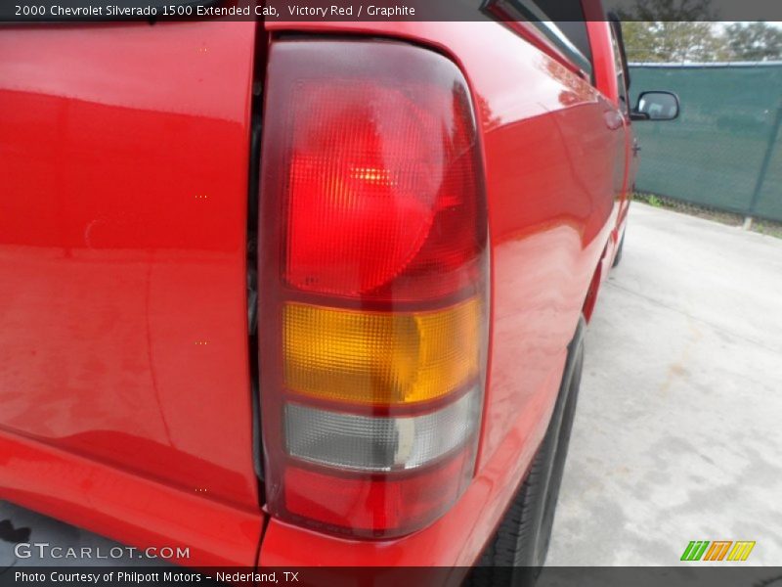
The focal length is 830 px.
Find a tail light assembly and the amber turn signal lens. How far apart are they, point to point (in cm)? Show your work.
Tail light assembly: at (371, 286), depth: about 70.5 cm
Amber turn signal lens: at (380, 353), depth: about 72.0 cm
Gap in the image plane: about 5.9 cm
Depth gap = 72.0 - 70.5 = 1.5 cm
Total distance = sqrt(gap in the image plane^2 + depth gap^2) = sqrt(5.9^2 + 1.5^2) = 6.1 cm
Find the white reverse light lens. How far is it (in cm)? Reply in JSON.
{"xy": [379, 436], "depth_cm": 74.0}
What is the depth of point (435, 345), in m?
0.735
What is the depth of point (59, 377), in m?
0.825
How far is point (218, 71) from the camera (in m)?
0.690
